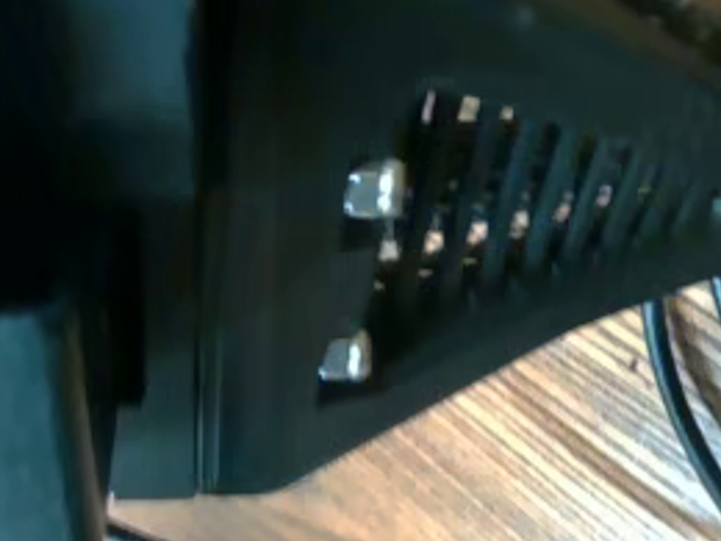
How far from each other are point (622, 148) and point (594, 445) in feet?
0.311

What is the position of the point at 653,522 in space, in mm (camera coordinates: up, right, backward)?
(-48, 56, -164)

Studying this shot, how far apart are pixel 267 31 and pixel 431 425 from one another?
0.510 feet

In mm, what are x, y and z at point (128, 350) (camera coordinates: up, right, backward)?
(-7, -20, -83)

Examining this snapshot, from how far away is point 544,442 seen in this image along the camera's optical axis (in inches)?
7.18

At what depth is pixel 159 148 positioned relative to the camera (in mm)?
66

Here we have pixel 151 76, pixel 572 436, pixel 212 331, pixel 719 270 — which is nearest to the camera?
pixel 151 76

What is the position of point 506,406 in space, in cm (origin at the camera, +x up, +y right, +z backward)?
(-2.9, 3.1, -18.9)

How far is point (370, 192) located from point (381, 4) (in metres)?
0.018

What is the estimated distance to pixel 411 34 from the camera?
0.232ft

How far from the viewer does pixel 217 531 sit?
0.322 metres

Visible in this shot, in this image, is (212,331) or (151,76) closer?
(151,76)

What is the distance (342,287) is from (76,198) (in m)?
0.027

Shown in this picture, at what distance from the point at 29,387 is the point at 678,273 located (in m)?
0.073

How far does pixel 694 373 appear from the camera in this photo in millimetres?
148

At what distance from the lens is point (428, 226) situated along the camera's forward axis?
9.3 cm

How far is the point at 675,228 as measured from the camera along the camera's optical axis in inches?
3.99

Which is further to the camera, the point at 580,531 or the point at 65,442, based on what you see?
the point at 580,531

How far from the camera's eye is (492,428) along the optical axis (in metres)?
0.194

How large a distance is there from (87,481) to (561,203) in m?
0.054

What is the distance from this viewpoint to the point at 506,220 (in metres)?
0.095

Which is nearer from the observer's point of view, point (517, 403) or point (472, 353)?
point (472, 353)

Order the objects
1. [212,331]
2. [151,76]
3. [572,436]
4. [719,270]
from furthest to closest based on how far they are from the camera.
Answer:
1. [572,436]
2. [719,270]
3. [212,331]
4. [151,76]
